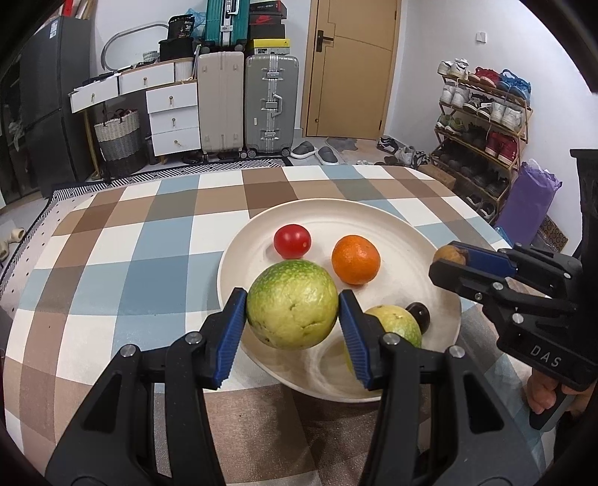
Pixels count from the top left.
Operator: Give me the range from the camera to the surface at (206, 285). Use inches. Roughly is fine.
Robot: 7 in, roughly.
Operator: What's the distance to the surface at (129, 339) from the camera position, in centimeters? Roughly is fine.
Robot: That's 13 cm.
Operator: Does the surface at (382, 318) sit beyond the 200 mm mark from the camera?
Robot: No
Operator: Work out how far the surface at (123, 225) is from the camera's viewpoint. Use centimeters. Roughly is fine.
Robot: Looks like 23 cm.
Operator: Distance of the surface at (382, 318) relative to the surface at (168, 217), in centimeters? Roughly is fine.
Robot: It's about 25 cm.
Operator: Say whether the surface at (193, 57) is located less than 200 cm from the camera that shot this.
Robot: Yes
